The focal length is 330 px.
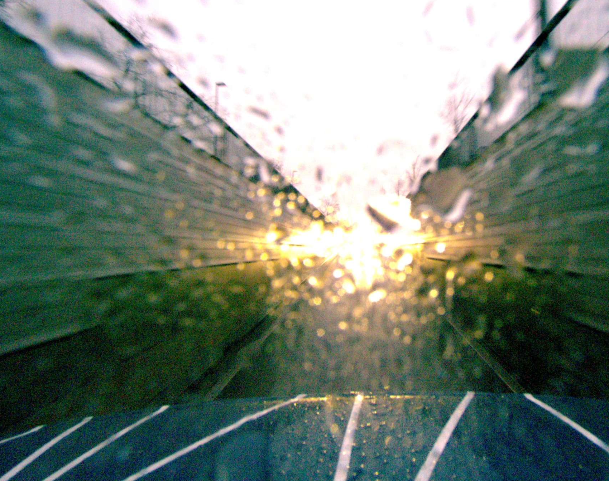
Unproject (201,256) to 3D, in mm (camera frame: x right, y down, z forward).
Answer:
(-1695, 262, 5980)

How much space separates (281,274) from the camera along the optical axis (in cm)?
1128

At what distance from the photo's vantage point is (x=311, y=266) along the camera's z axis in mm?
14242

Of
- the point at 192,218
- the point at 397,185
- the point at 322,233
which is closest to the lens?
the point at 192,218

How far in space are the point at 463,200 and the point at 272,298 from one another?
491 cm

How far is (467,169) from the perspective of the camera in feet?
21.6

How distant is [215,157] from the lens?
22.7ft

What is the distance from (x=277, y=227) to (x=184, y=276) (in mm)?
5547

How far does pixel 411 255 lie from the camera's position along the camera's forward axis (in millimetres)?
13639

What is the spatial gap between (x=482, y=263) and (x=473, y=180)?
1.57 metres

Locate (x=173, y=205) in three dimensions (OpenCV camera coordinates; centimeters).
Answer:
(-185, -52, 514)

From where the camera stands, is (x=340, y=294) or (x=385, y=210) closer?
(x=340, y=294)

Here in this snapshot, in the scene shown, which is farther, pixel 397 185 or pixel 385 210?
pixel 385 210

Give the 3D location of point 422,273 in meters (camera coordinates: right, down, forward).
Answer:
(3.91, 1.10, 10.31)

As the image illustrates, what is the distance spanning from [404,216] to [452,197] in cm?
1070

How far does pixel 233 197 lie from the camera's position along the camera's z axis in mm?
7320

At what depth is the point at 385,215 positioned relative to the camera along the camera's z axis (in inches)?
2024

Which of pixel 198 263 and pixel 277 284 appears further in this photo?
pixel 277 284

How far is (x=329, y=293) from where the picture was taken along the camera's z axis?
832cm

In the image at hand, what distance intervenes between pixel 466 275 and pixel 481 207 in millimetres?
1572

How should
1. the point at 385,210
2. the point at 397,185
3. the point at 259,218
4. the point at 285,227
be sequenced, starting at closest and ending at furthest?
the point at 259,218, the point at 285,227, the point at 397,185, the point at 385,210

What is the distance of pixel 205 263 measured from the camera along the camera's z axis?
6085mm

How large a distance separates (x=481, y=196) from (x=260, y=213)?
223 inches
